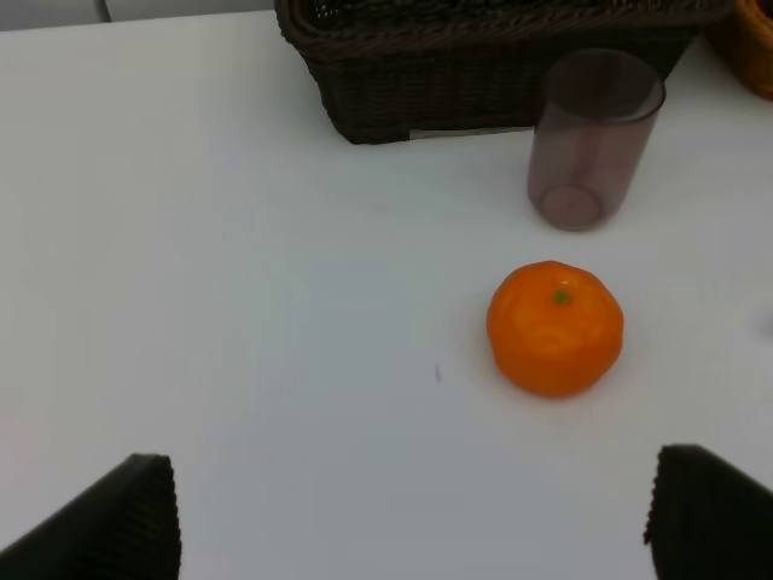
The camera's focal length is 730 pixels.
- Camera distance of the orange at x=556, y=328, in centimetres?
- 39.2 centimetres
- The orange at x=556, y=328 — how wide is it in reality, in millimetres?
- 74 millimetres
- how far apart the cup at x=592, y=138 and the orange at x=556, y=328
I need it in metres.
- 0.118 metres
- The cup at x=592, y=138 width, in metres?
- 0.065 metres
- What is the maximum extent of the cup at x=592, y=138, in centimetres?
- 11.5 centimetres
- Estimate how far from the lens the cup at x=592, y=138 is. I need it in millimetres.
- 429 millimetres
